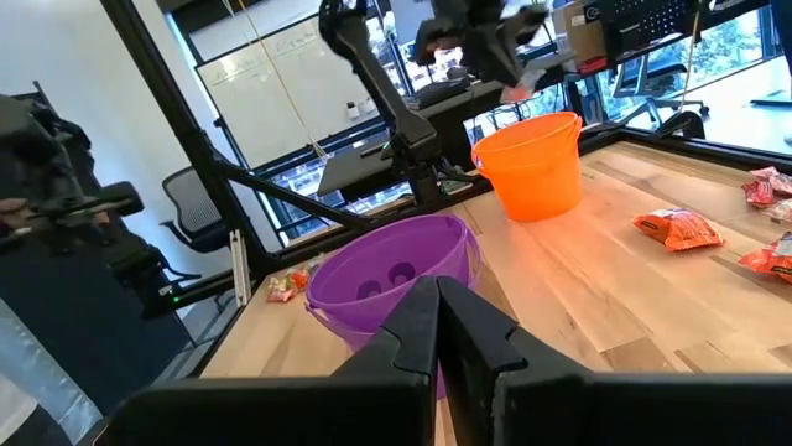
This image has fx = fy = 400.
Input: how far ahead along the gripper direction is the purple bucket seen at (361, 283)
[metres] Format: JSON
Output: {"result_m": 0.264}
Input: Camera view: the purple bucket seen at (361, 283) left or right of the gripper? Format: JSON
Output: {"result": "left"}
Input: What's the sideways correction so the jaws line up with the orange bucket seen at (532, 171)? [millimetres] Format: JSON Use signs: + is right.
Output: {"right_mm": 153}
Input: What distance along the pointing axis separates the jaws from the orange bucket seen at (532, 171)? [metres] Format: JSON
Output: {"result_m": 0.416}
